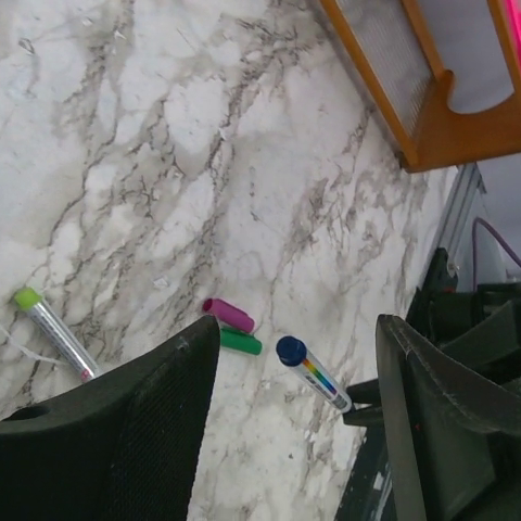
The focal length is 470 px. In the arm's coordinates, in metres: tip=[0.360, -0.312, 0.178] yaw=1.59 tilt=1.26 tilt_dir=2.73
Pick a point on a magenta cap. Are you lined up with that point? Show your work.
Magenta cap: pixel (230, 315)
Where the gripper would land if lowered vertically: (68, 333)
Error right in the picture ≈ 0.109 m
Error up in the picture ≈ 0.015 m
Picture right, in the arm's axes = (cos(yaw), sin(yaw)) = (cos(1.59), sin(1.59)) = (-0.019, 1.000)
Picture up, in the arm's axes = (-sin(yaw), cos(yaw)) = (-1.000, -0.019)
Move = error right × picture right + error up × picture up = 0.109 × (-0.019, 1.000) + 0.015 × (-1.000, -0.019) = (-0.017, 0.109) m
Goal = tip + move = (0.360, -0.312) + (-0.017, 0.109) = (0.343, -0.203) m
Distance to move = √((-0.017)² + 0.109²) = 0.110 m
Lined up (within 0.02 m)? 0.110 ≥ 0.02, so no
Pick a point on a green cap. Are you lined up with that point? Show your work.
Green cap: pixel (26, 297)
Where the gripper would land if lowered vertically: (68, 333)
Error right in the picture ≈ -0.021 m
Error up in the picture ≈ 0.016 m
Picture right, in the arm's axes = (cos(yaw), sin(yaw)) = (cos(1.59), sin(1.59)) = (-0.019, 1.000)
Picture up, in the arm's axes = (-sin(yaw), cos(yaw)) = (-1.000, -0.019)
Move = error right × picture right + error up × picture up = -0.021 × (-0.019, 1.000) + 0.016 × (-1.000, -0.019) = (-0.016, -0.021) m
Goal = tip + move = (0.360, -0.312) + (-0.016, -0.021) = (0.344, -0.333) m
Distance to move = √((-0.016)² + (-0.021)²) = 0.026 m
Lined up (within 0.02 m)? 0.026 ≥ 0.02, so no
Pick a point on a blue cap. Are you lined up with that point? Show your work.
Blue cap: pixel (291, 347)
Where the gripper would land if lowered vertically: (68, 333)
Error right in the picture ≈ 0.017 m
Error up in the picture ≈ -0.007 m
Picture right, in the arm's axes = (cos(yaw), sin(yaw)) = (cos(1.59), sin(1.59)) = (-0.019, 1.000)
Picture up, in the arm's axes = (-sin(yaw), cos(yaw)) = (-1.000, -0.019)
Move = error right × picture right + error up × picture up = 0.017 × (-0.019, 1.000) + (-0.007) × (-1.000, -0.019) = (0.007, 0.017) m
Goal = tip + move = (0.360, -0.312) + (0.007, 0.017) = (0.367, -0.295) m
Distance to move = √(0.007² + 0.017²) = 0.018 m
Lined up (within 0.02 m)? 0.018 < 0.02, so yes
